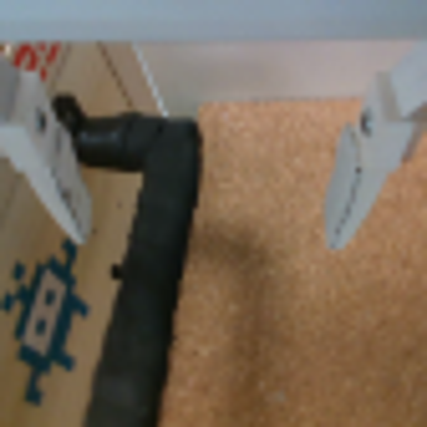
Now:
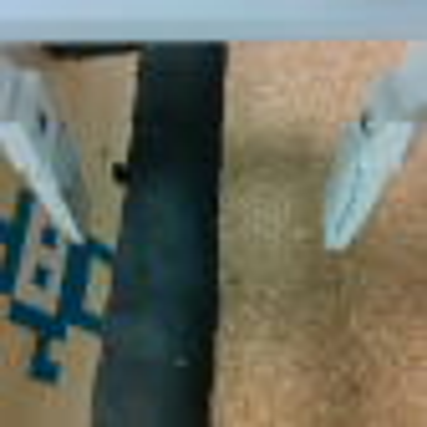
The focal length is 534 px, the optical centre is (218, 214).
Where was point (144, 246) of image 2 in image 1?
[125, 331]
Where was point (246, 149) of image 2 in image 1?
[203, 233]
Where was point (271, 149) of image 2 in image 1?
[223, 237]
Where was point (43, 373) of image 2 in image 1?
[30, 397]
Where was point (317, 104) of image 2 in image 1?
[263, 207]
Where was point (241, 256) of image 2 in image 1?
[185, 319]
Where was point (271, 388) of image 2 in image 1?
out of view
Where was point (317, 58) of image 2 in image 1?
[269, 170]
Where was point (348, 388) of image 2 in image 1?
out of view
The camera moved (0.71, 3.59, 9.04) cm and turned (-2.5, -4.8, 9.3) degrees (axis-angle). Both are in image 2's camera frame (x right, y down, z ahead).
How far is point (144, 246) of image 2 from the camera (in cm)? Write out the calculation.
Match in image 1: (125, 331)
Lens distortion: small
Without the rotation = (125, 331) rotated by (2.5, 4.8, -9.3) degrees = (189, 316)
Parallax in y = 316 - 246 = 70 px
Pixels from centre = 316 - 214 = 102 px
Depth = (focal length · move down - pixels from centre · move ahead) / parallax = (534 · 3.59 - 102 · 9.04) / 70 = (1917.06 - 922.08) / 70 = 994.98 / 70 = 14.2 cm
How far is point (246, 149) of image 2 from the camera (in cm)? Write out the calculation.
Match in image 1: (203, 233)
Lens distortion: small
Without the rotation = (203, 233) rotated by (2.5, 4.8, -9.3) degrees = (249, 208)
Parallax in y = 208 - 149 = 59 px
Pixels from centre = 208 - 214 = -6 px
Depth = (focal length · move down - pixels from centre · move ahead) / parallax = (534 · 3.59 - (-6) · 9.04) / 59 = (1917.06 - (-54.24)) / 59 = 1971.3 / 59 = 33.4 cm
